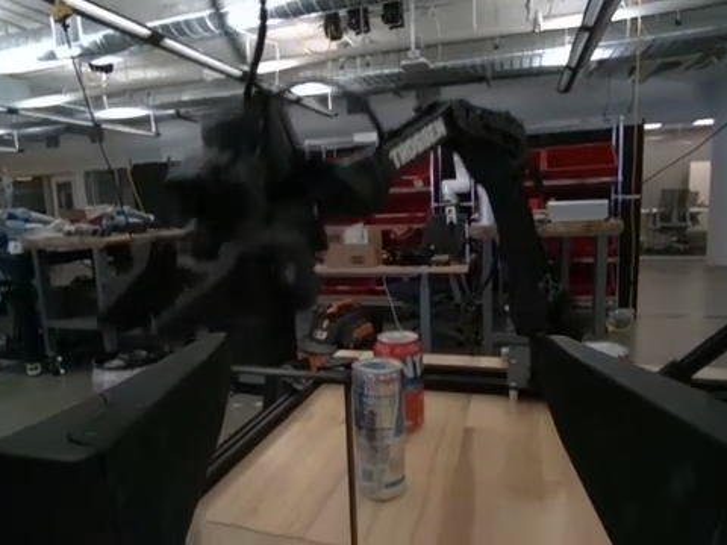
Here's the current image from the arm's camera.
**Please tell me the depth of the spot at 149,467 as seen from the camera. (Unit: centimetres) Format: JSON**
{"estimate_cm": 6.6}

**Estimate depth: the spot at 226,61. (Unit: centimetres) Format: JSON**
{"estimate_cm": 455.7}

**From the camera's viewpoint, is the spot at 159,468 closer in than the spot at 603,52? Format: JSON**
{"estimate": true}

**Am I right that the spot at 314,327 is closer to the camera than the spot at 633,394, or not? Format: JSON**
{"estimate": false}

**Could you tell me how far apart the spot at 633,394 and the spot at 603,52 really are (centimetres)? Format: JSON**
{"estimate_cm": 525.5}

